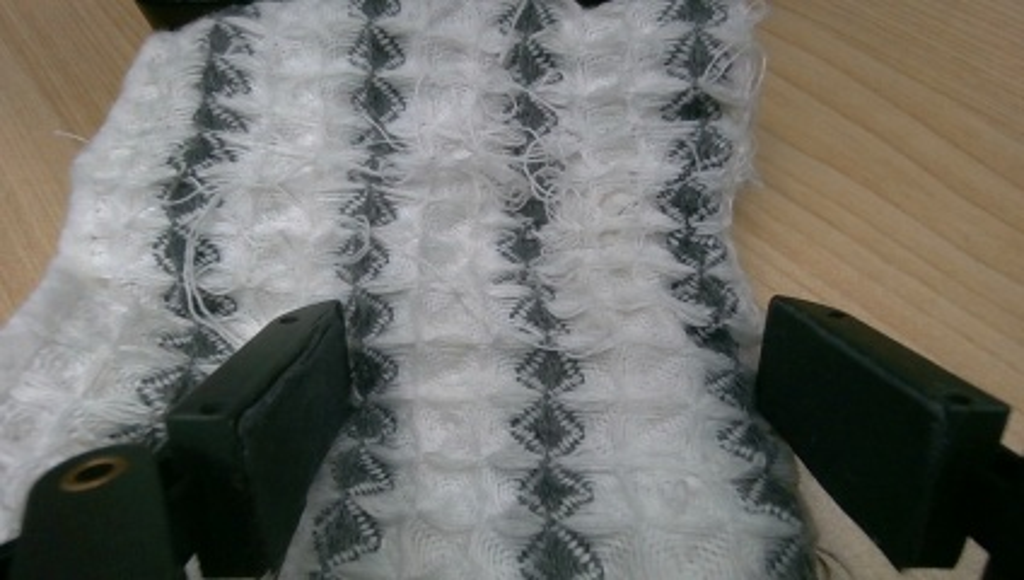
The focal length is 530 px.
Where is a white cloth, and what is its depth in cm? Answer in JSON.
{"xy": [508, 218], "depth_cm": 10.5}
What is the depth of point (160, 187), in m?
0.105
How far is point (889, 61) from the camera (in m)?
0.143
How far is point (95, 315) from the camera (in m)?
0.096
